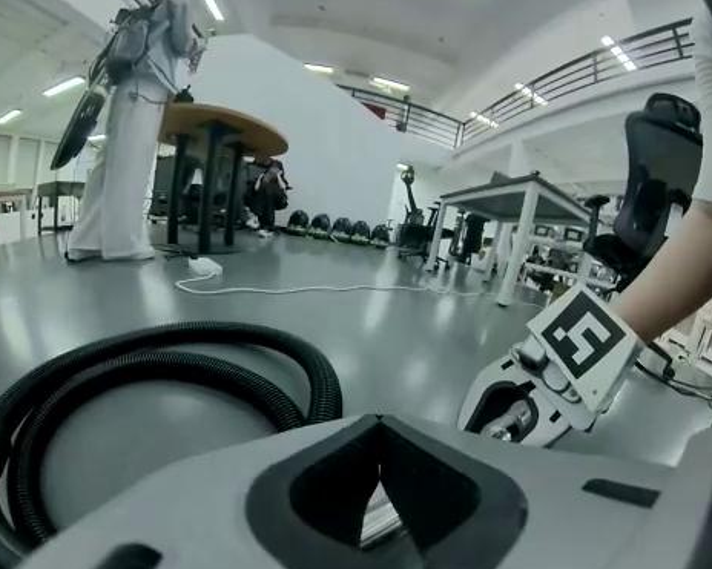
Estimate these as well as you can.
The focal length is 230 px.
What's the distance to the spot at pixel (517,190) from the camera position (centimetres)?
115.3
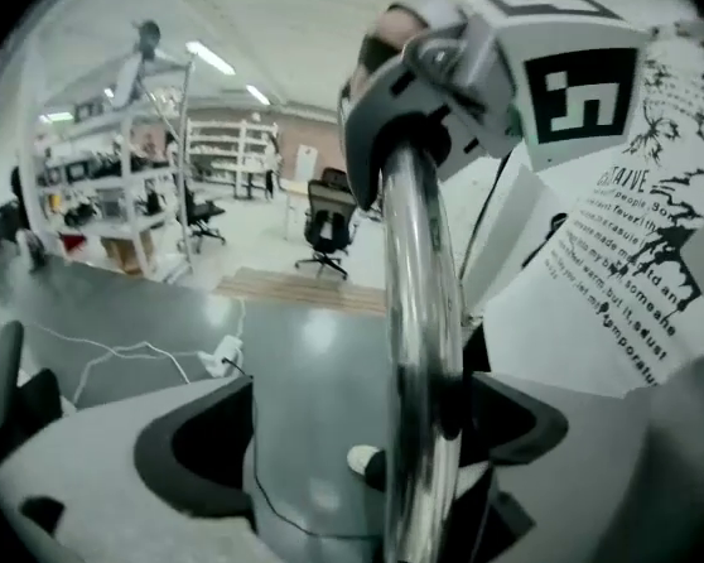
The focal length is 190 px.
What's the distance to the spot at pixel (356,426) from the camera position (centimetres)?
75.6
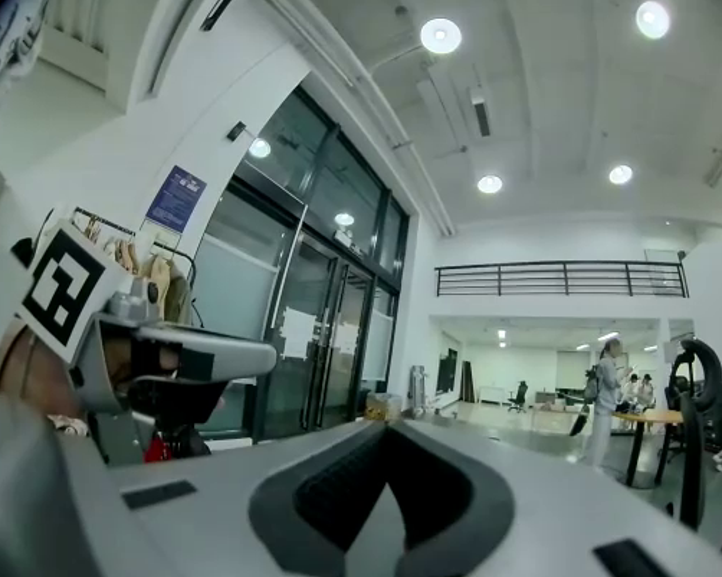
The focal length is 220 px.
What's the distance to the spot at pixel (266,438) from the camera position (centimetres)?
209.4
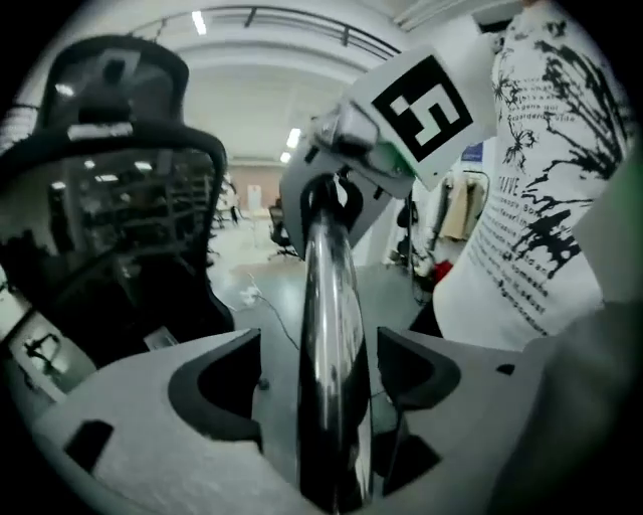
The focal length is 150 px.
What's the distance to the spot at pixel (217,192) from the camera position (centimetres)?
31.7
